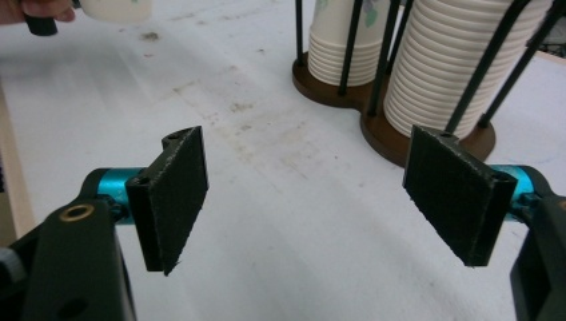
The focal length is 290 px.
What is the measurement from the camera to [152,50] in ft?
1.170

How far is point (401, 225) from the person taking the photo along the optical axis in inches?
7.28

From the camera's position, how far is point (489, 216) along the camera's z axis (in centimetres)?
7.5

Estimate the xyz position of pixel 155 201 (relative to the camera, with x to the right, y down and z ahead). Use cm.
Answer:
(-3.2, 1.0, 7.3)

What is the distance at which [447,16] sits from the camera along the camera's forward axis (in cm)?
16.1

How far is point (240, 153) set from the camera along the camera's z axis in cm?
23.1

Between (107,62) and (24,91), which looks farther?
(107,62)

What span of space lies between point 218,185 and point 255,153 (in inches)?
1.60

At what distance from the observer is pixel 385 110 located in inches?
9.52

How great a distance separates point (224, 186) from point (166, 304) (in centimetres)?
8.2

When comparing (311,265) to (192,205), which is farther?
(311,265)

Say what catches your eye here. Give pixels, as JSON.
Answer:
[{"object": "dark two-ring cup holder", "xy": [394, 141]}]

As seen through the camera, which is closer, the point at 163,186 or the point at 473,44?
the point at 163,186

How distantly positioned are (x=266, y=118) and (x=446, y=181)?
188mm

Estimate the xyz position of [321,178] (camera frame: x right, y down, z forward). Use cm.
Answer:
(2.9, 1.3, 21.2)

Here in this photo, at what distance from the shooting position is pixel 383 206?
195 millimetres

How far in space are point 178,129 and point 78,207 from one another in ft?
0.632

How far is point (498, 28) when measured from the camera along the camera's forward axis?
0.146 m
